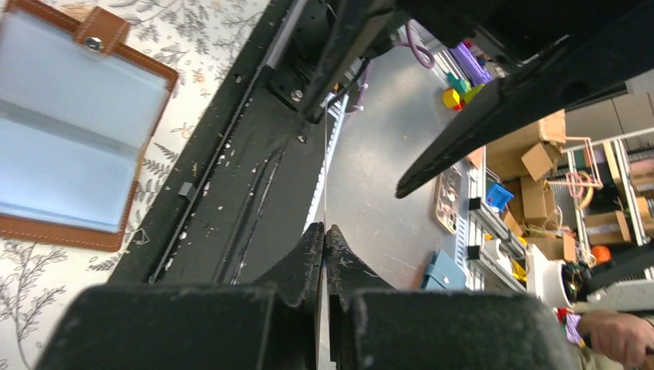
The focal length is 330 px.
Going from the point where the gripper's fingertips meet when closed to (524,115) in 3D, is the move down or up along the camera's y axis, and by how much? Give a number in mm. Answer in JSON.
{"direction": "up", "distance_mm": 45}

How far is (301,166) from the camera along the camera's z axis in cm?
39.2

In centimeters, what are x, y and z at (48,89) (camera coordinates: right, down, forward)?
(-18.6, -6.6, 21.8)

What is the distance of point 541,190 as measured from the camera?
297.6 cm

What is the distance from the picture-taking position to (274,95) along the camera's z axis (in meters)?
0.39

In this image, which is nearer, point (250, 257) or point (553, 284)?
point (250, 257)

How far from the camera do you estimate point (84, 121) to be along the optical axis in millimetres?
236

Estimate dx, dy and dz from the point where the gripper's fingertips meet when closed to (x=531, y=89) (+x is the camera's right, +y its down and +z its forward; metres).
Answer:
(0.072, -0.053, -0.036)

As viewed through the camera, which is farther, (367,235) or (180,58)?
(367,235)

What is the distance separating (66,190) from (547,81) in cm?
28.4

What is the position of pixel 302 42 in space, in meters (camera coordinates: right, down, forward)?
(-0.033, -0.185, 0.417)

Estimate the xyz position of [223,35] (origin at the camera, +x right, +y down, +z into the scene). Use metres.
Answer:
(-0.115, -0.168, 0.360)

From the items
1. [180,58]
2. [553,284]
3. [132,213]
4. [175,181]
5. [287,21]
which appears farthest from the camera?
[553,284]

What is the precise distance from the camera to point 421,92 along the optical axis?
657mm

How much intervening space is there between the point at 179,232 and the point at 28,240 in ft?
0.32

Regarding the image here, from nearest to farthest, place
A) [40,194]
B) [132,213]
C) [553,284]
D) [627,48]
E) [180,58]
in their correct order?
[627,48]
[40,194]
[132,213]
[180,58]
[553,284]

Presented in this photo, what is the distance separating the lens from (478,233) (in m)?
0.69

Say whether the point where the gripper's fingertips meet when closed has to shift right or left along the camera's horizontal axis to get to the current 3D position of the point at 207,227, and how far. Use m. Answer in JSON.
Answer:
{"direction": "left", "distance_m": 0.108}

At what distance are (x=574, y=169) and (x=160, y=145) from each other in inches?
170.47

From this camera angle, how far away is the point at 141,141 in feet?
0.85

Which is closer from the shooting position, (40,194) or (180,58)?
(40,194)

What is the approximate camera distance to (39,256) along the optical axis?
21.9cm

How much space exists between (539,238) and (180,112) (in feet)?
11.01

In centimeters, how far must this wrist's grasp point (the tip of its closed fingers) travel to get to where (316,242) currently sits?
3.4

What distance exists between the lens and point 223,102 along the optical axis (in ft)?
1.12

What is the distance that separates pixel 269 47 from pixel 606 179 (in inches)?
164.57

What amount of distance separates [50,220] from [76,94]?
8.7cm
